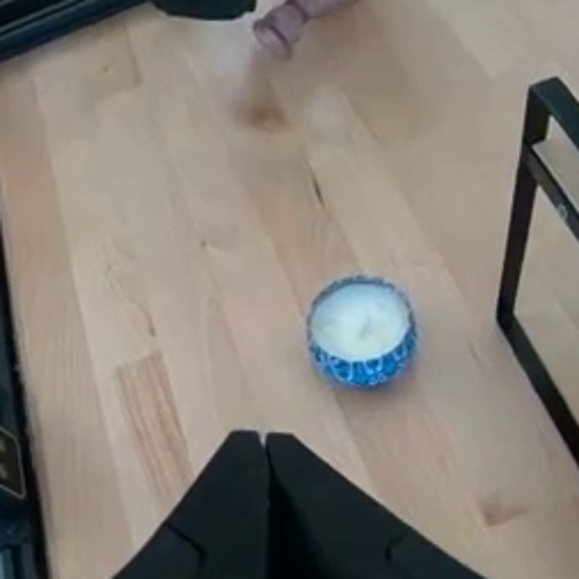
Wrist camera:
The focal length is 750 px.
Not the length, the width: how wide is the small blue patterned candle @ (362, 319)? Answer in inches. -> 2.4 in
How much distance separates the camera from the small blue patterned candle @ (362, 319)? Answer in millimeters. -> 429 mm
